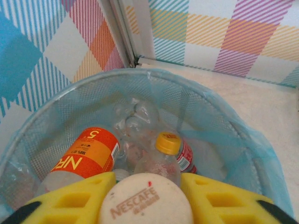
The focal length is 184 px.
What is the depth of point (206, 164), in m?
0.28
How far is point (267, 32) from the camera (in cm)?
36.8
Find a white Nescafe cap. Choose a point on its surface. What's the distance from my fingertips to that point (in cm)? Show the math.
Where the fingertips would meet: at (148, 181), depth ≈ 9.3 cm
White Nescafe cap: at (145, 203), depth ≈ 6.3 cm
Forward = object depth - fingertip depth = 6.3 - 9.3 = -3.0 cm
Right of the fingertips ≈ -0.1 cm
Down from the fingertips ≈ -0.4 cm
Total distance = √(forward² + right² + down²) = √((-3.0)² + (-0.1)² + (-0.4)²) = 3.0 cm
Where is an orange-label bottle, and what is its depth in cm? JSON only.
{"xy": [86, 154], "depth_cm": 19.7}
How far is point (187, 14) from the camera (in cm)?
39.1
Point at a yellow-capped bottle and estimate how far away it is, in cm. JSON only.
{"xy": [167, 144], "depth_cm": 22.1}
